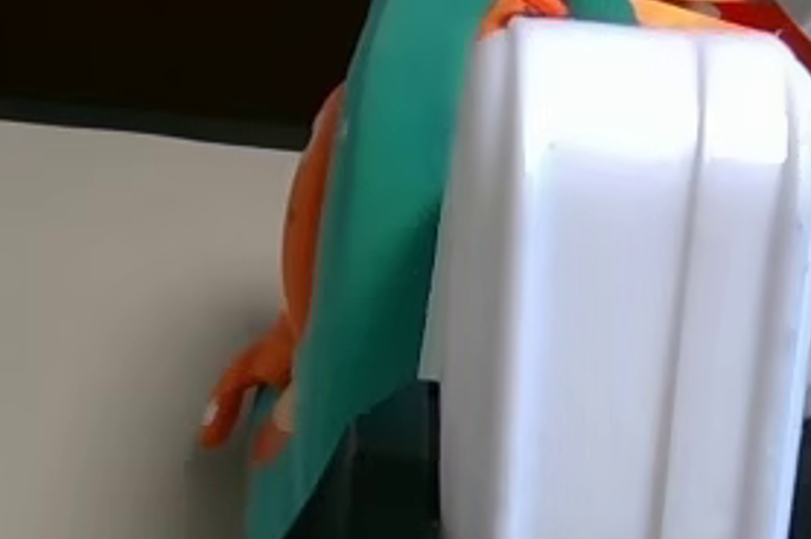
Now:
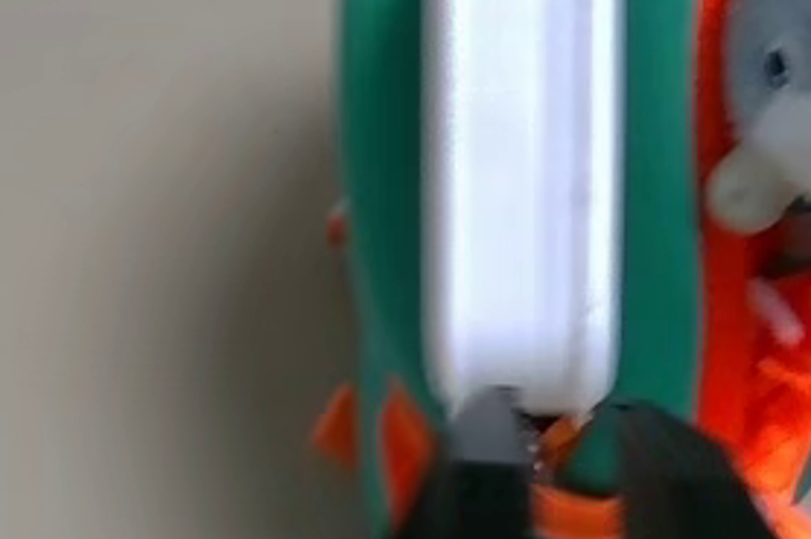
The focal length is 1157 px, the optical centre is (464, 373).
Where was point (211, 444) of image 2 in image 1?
out of view
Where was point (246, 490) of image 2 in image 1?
out of view
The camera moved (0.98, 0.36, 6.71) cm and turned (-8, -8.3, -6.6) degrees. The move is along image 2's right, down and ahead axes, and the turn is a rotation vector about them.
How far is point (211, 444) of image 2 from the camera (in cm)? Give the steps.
Same point in image 1: out of view, so can't triangulate
Estimated depth ≈ 37.7 cm
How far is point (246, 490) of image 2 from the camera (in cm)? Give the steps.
Same point in image 1: out of view, so can't triangulate
Estimated depth ≈ 36.7 cm
